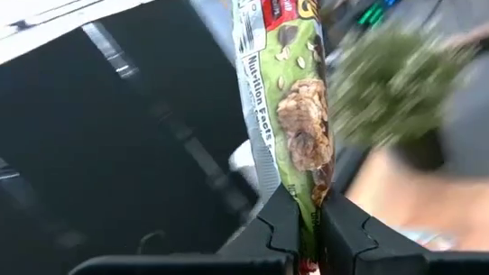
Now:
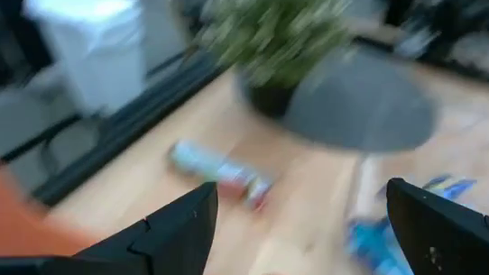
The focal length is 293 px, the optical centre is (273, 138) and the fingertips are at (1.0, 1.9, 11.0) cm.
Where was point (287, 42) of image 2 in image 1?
[399, 99]
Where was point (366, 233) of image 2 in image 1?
out of view
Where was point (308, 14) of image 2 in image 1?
[404, 68]
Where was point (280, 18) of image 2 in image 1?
[382, 85]
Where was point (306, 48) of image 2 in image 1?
[420, 92]
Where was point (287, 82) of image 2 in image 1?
[420, 132]
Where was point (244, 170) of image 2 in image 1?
[423, 233]
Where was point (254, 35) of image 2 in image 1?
[364, 111]
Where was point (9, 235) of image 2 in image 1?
out of view
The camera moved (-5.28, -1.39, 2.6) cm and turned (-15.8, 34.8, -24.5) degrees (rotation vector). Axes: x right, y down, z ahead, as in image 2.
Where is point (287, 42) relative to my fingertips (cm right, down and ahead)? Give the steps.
Match in image 1: (399, 99)
Lens distortion: small
Corrected for the turn = (399, 99) rotated by (15.8, -34.8, 24.5) degrees = (242, 37)
Disparity in x = 242 − 287 = -45 px
Pixels from centre = 242 − 273 = -31 px
Depth = (focal length × move right − pixels from centre × move ahead) / disparity = (293 × (-5.28) − (-31) × 2.6) / (-45) = (-1547.04 − (-80.6)) / (-45) = -1466.44 / (-45) = 32.6 cm
Right of the camera = (x − centre x) × depth / focal length = (287 − 273) × 32.6 / 293 = 1.6 cm
Down from the camera = (y − centre y) × depth / focal length = (42 − 138) × 32.6 / 293 = -10.7 cm
Offset = (right, down, depth) − fingertips = (1.6, -10.7, 32.6) − (1.0, 1.9, 11.0) = (0.6, -12.6, 21.6) cm
Would closing now pinch that exact spot? no
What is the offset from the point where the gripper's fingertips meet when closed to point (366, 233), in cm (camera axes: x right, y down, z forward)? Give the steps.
Match in image 1: out of view, so can't triangulate
Estimated depth ≈ 29.6 cm
Right of the camera = (x − centre x) × depth / focal length = (366 − 273) × 29.6 / 293 = 9.4 cm
Down from the camera = (y − centre y) × depth / focal length = (233 − 138) × 29.6 / 293 = 9.6 cm
Offset = (right, down, depth) − fingertips = (9.4, 9.6, 29.6) − (1.0, 1.9, 11.0) = (8.4, 7.7, 18.6) cm
Would closing now pinch that exact spot? no
